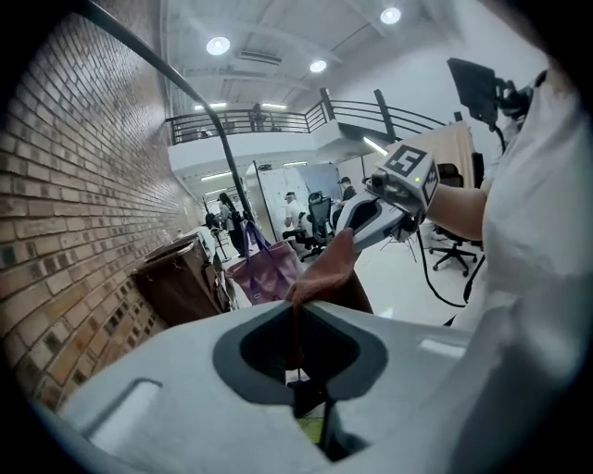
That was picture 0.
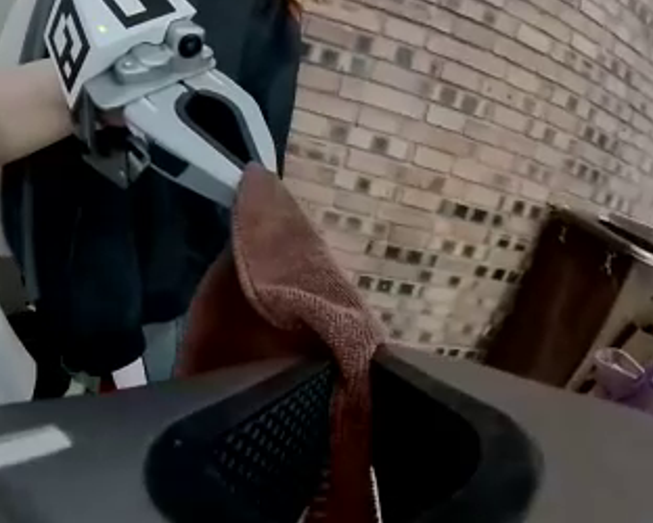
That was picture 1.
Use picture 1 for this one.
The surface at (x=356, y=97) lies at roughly 0.73 m from the camera.
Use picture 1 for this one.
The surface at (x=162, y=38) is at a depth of 0.16 m.
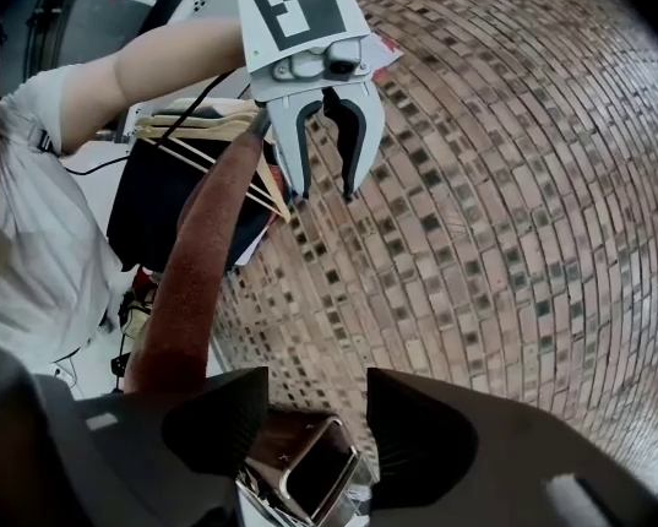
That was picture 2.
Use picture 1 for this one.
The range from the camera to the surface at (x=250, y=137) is 0.21 m.
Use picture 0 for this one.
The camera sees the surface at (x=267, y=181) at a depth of 2.93 m.
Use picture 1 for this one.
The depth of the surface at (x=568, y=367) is 0.73 m.
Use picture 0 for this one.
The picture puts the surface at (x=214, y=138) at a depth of 2.67 m.
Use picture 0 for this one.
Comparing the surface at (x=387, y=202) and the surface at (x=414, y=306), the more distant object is the surface at (x=414, y=306).
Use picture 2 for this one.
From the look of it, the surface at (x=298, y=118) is 0.14 m from the camera.
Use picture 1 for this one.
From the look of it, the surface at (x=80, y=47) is 0.13 m from the camera.
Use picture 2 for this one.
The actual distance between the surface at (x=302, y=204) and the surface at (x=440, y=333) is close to 0.66 m.
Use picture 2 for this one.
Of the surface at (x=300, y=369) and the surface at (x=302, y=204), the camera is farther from the surface at (x=300, y=369).
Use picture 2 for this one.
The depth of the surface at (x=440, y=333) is 0.50 m.
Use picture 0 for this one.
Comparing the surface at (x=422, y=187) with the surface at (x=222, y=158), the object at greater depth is the surface at (x=222, y=158).
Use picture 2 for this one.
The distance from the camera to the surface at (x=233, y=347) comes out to 1.12 m.
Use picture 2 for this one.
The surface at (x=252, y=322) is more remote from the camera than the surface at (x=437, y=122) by 0.52 m.
